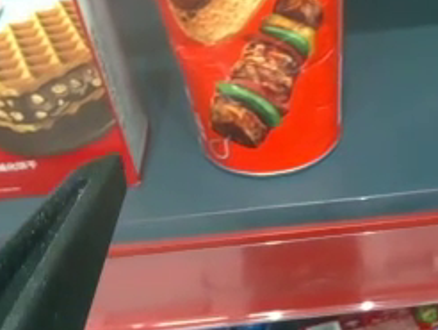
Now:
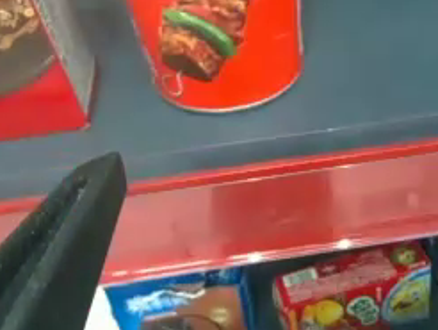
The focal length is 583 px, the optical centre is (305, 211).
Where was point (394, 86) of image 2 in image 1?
[425, 157]
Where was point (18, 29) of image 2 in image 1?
[86, 96]
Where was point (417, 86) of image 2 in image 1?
out of view
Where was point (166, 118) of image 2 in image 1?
[211, 179]
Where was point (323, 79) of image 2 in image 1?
[358, 148]
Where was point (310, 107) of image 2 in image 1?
[346, 174]
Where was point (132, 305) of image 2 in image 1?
out of view
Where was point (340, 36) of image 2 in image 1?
[376, 107]
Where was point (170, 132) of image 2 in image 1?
[214, 193]
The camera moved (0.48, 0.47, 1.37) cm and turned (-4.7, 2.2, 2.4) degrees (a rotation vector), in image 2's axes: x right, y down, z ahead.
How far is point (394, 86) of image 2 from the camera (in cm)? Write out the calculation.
Match in image 1: (425, 157)
Lens distortion: small
With the camera's turn undone = (425, 157) rotated by (4.7, -2.2, -2.4) degrees = (400, 104)
Disparity in y = 104 - 86 = 18 px
Pixels from centre = 104 - 211 = -107 px
Depth = (focal length · move down - pixels from centre · move ahead) / disparity = (583 · 0.47 - (-107) · 1.37) / 18 = (274.01 - (-146.59)) / 18 = 420.6 / 18 = 23.4 cm
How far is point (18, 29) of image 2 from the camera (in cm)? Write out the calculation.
Match in image 1: (86, 96)
Lens distortion: small
With the camera's turn undone = (86, 96) rotated by (4.7, -2.2, -2.4) degrees = (50, 53)
Disparity in x = 50 - 18 = 32 px
Pixels from centre = 50 - 305 = -255 px
Depth = (focal length · move right - pixels from centre · move ahead) / disparity = (583 · 0.48 - (-255) · 1.37) / 32 = (279.84 - (-349.35)) / 32 = 629.19 / 32 = 19.7 cm
